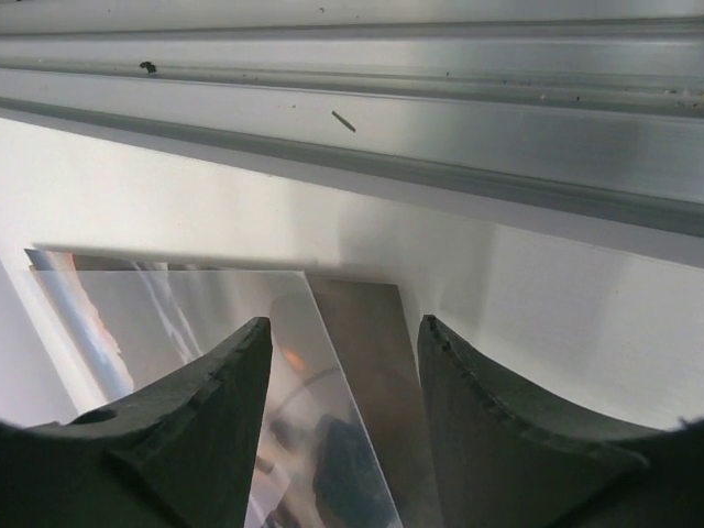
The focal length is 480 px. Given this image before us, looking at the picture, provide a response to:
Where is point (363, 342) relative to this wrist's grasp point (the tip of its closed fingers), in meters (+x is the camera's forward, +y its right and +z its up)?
(0.048, 0.007, -0.013)

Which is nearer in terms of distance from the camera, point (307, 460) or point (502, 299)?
point (502, 299)

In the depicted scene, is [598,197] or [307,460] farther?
[307,460]

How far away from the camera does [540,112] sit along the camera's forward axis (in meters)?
0.139

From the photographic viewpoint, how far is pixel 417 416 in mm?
196

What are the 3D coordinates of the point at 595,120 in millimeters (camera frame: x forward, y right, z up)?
(131, 67, 40)

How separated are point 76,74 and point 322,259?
206 millimetres

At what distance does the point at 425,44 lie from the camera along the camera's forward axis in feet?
0.497

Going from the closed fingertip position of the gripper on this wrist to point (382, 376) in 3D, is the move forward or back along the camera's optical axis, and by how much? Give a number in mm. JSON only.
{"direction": "forward", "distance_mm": 50}

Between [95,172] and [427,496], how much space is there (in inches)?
9.93

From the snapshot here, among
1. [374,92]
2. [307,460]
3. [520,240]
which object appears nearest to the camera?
[520,240]

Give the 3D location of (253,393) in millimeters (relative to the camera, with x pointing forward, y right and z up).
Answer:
(117, -24, -32)

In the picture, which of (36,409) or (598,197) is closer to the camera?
(598,197)

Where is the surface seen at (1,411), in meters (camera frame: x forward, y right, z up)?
(0.556, -0.417, -0.176)

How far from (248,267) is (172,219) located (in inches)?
2.17

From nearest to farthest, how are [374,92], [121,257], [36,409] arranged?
[374,92], [121,257], [36,409]

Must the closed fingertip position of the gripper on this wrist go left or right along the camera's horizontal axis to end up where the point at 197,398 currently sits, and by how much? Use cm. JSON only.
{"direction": "left", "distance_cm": 2.5}

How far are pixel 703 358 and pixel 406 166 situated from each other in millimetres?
106

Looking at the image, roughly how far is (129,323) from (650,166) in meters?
0.334

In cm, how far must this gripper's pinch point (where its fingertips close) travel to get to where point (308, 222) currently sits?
5.4

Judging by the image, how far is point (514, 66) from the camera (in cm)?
14.0

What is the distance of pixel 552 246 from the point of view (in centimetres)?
13.2

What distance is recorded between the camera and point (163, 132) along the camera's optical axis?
0.251 meters

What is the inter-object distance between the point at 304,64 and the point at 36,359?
0.566 metres

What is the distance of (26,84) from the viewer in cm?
31.8

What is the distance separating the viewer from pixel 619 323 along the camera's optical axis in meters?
0.130

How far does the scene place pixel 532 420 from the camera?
2.76 inches
